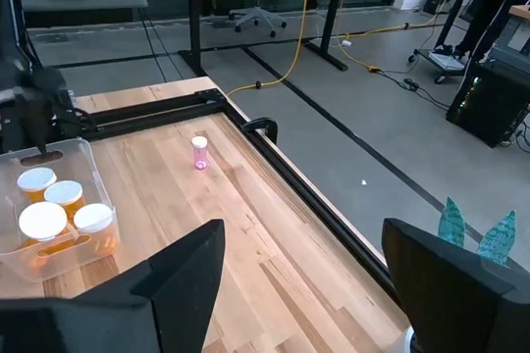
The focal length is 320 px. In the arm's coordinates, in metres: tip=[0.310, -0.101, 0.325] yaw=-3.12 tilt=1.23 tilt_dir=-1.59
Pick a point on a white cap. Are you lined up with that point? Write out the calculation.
White cap: at (43, 216)
Spot straight below the gripper: below the picture
Offset right in the picture ≈ -0.271 m
Offset up in the picture ≈ 0.186 m
Picture right, in the arm's axes = (cos(yaw), sin(yaw)) = (cos(-3.12), sin(-3.12)) = (-1.000, -0.022)
Picture up, in the arm's axes = (-sin(yaw), cos(yaw)) = (0.022, -1.000)
Move = offset right × picture right + offset up × picture up = -0.271 × (-1.000, -0.022) + 0.186 × (0.022, -1.000) = (0.275, -0.180) m
New position = tip + move = (0.310, -0.101) + (0.275, -0.180) = (0.585, -0.281) m
Length of the move = √(0.275² + (-0.180)²) = 0.329 m
Lined up (within 0.02 m)? 0.329 ≥ 0.02, so no
